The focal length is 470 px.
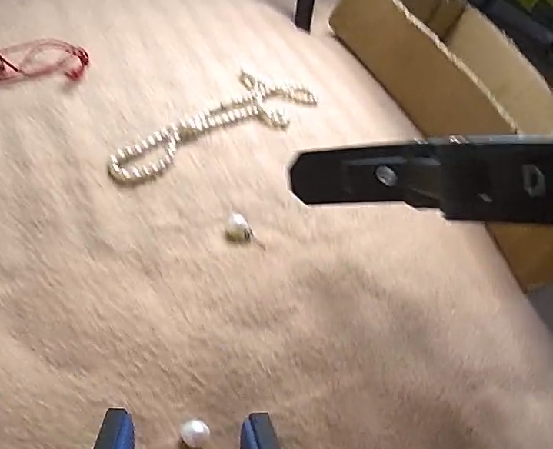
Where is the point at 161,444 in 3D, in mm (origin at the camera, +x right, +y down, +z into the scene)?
(-34, 69, 133)

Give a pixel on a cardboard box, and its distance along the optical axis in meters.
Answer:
(428, 44), 0.282 meters

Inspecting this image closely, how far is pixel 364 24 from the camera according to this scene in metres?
0.327

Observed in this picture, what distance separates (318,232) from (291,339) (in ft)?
0.188

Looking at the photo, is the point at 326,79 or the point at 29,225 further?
the point at 326,79

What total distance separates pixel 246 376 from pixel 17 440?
8.1 cm

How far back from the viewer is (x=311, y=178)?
15.8 centimetres

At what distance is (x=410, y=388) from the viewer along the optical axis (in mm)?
189

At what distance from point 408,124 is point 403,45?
5.5cm

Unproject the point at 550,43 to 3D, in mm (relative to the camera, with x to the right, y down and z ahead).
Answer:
(1882, -1274, 2648)

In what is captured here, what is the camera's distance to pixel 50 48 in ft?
0.725

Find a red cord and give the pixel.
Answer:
[13,63]

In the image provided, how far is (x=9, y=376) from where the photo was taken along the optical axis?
0.124 m

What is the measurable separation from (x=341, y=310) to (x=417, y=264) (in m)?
0.062

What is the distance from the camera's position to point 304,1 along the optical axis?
1.134 feet

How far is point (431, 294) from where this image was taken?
0.227 m

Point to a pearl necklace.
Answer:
[205, 128]

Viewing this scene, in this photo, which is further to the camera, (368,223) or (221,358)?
(368,223)

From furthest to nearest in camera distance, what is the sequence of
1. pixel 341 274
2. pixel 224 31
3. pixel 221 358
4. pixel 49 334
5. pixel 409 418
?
pixel 224 31 > pixel 341 274 > pixel 409 418 > pixel 221 358 > pixel 49 334

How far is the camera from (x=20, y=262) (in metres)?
0.148
